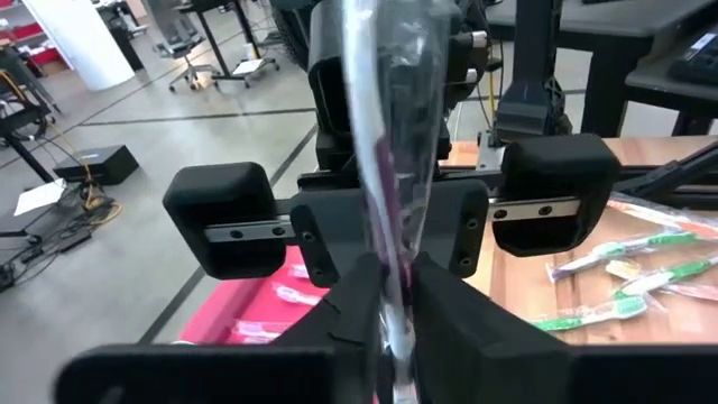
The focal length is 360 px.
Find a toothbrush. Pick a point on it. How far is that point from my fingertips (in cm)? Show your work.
Where the fingertips would meet: pixel (395, 268), depth ≈ 11.0 cm
Toothbrush: pixel (617, 248), depth ≈ 43.0 cm
Ahead = object depth − fingertip depth = 43.0 − 11.0 = 32.0 cm
Right of the fingertips ≈ 29.5 cm
Down from the fingertips ≈ 3.3 cm
Distance = √(ahead² + right² + down²) = √(32.0² + 29.5² + 3.3²) = 43.6 cm
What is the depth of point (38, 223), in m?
2.614
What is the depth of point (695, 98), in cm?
56.3
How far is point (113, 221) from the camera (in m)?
2.503
